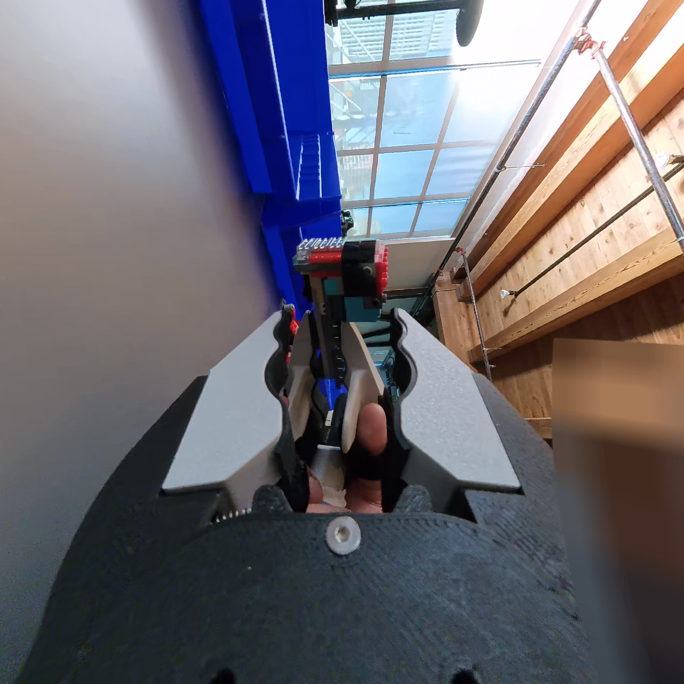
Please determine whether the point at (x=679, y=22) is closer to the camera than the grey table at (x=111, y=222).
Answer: No
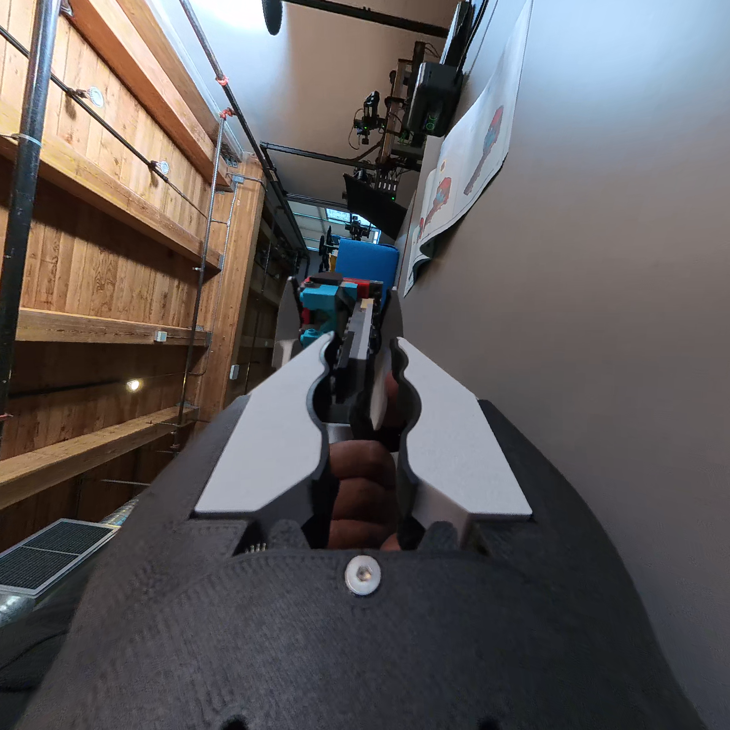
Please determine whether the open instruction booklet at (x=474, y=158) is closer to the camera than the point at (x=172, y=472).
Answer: No
